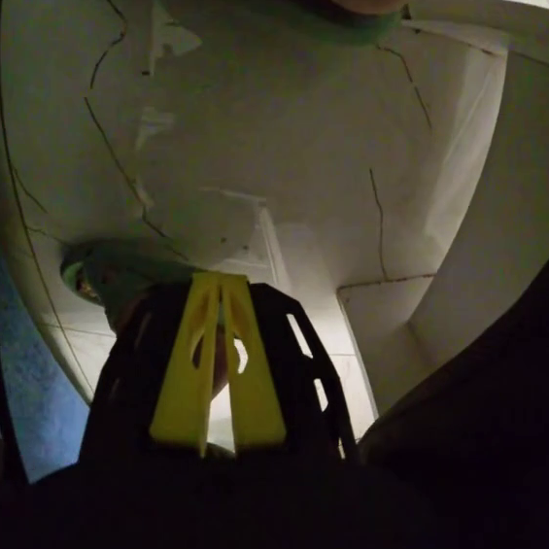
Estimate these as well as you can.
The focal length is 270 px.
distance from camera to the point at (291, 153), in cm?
25 centimeters
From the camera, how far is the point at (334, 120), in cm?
23 centimeters
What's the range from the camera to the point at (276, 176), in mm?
262 millimeters
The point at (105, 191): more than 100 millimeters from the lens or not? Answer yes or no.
yes
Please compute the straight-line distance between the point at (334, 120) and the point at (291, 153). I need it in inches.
2 inches
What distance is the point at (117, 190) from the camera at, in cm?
24 centimeters
